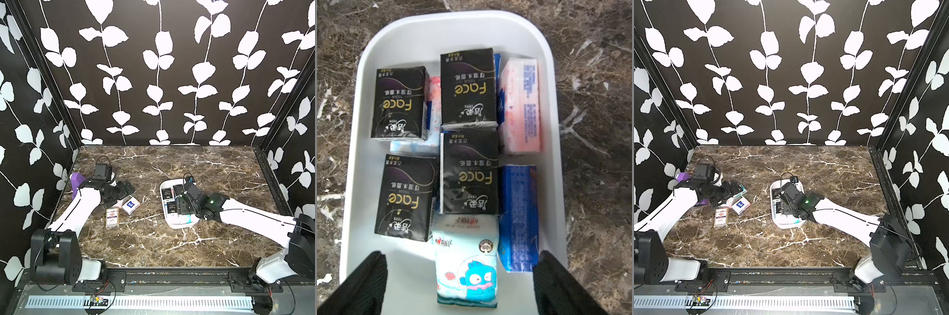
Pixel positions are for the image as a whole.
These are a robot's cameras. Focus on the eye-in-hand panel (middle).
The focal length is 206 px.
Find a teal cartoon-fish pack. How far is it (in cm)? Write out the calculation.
Pixel: (466, 264)
Edge pixels: (435, 260), (497, 260)
Span in the image = 497 - 435 = 62 px
True span ~ 5.0 cm
Distance from the camera = focal length * true span / span in the image = 206 * 5.0 / 62 = 16.6 cm
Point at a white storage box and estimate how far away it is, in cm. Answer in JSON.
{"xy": [452, 22], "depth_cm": 18.0}
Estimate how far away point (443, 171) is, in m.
0.17
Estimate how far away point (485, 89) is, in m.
0.17
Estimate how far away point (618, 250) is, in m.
0.19
